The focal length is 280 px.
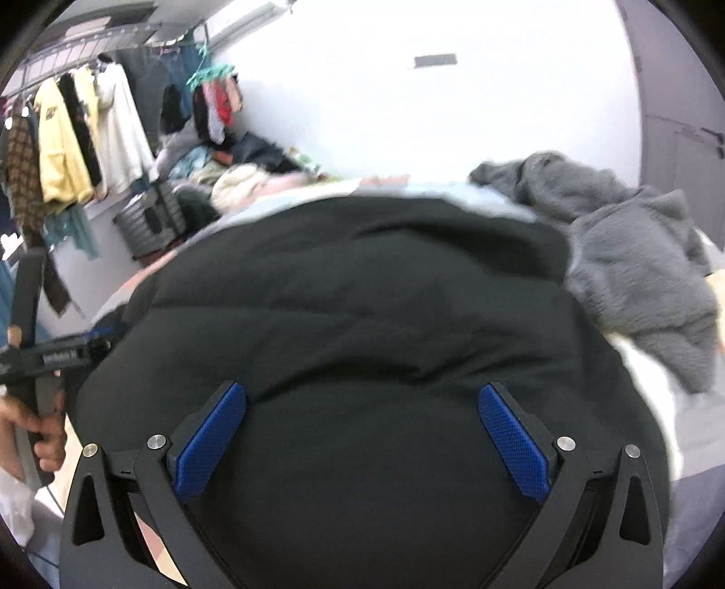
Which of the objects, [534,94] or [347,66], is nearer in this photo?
[534,94]

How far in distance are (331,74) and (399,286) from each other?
1.838m

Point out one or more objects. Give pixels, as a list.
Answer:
- grey fleece garment (635, 254)
- clothes rail (66, 68)

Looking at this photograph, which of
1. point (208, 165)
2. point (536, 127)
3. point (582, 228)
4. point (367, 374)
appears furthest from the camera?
point (208, 165)

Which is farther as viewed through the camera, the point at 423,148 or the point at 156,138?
the point at 423,148

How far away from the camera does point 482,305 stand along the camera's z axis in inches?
5.21

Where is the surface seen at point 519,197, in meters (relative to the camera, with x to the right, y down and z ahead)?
(0.342, -0.225, 0.497)

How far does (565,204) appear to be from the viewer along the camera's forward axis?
0.370m

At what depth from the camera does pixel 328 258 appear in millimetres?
152

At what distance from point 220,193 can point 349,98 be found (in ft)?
3.351

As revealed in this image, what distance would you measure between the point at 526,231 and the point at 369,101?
166.5cm

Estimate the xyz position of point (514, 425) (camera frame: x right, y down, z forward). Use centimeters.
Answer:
(5.3, 4.3, 7.9)

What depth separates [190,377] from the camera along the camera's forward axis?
116mm

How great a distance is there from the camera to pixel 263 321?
0.437ft

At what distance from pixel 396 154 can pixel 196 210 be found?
4.340ft

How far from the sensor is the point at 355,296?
138 millimetres

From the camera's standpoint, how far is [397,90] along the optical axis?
1.279 m

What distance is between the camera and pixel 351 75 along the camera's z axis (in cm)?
128.3
